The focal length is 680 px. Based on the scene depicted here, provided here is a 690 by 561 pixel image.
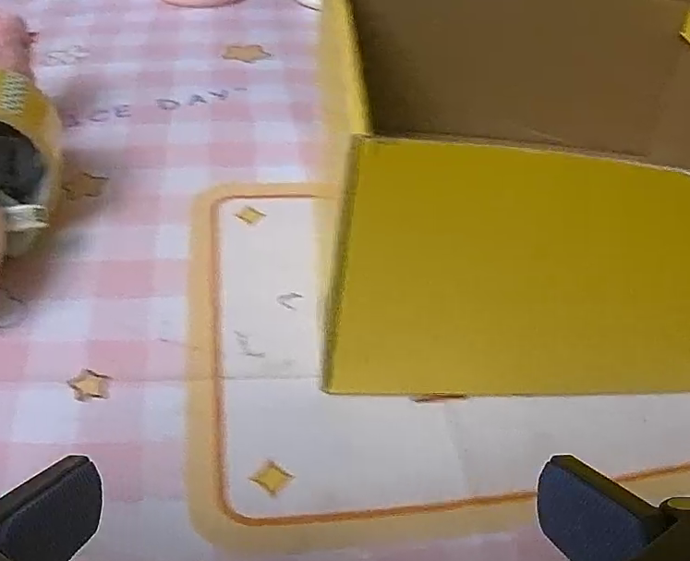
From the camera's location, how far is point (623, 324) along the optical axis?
0.258 meters

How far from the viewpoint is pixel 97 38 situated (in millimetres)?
527

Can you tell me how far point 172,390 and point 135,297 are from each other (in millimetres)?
59

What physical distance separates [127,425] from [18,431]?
46 mm

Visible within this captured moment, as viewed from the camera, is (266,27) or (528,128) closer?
(528,128)

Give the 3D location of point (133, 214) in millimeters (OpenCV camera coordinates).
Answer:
(-112, -35, 354)

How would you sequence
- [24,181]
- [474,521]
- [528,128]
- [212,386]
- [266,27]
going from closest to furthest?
[474,521] < [212,386] < [24,181] < [528,128] < [266,27]

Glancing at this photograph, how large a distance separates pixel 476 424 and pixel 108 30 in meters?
0.459

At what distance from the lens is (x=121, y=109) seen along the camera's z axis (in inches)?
17.24

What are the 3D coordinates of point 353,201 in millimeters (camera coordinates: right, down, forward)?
(3, -25, 214)

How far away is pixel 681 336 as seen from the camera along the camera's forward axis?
266mm

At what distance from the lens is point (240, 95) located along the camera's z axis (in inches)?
18.20

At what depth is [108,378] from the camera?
10.74 inches

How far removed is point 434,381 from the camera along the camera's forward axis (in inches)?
10.86

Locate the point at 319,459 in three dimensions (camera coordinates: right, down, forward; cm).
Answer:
(-1.0, 6.8, 25.7)

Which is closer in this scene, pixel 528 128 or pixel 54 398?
pixel 54 398

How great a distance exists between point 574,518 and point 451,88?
343mm

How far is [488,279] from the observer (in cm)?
23.8

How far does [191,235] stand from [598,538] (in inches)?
10.91

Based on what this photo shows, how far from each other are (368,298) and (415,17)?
0.712 ft

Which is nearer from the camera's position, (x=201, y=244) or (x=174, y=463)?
(x=174, y=463)

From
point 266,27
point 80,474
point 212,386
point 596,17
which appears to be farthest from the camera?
point 266,27

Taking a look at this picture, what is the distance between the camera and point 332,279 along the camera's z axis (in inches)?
9.39
